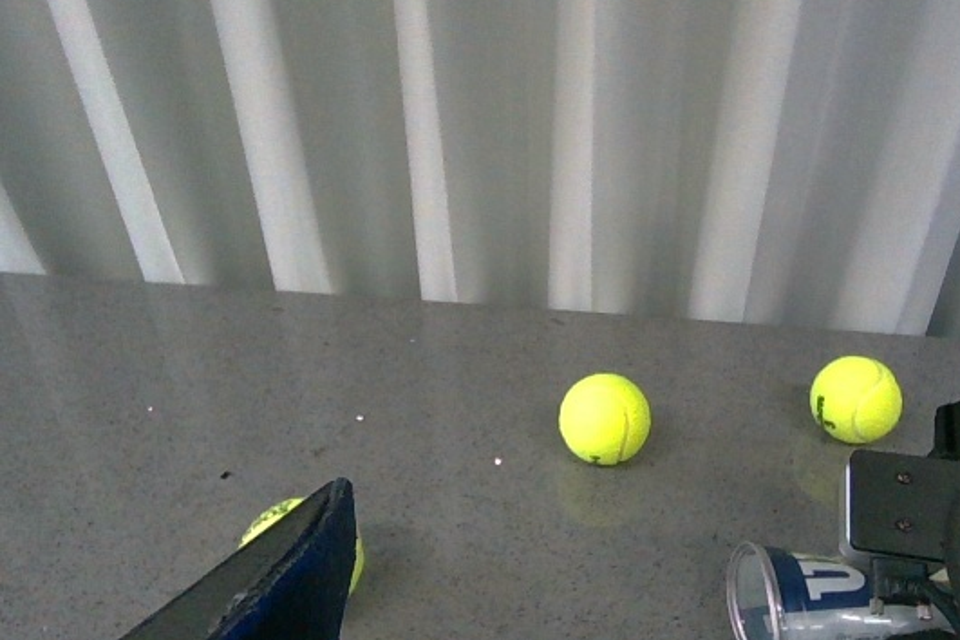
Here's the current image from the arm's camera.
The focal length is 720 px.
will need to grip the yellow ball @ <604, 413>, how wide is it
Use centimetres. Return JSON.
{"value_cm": 6.6}

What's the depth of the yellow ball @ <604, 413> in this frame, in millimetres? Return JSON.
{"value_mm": 517}

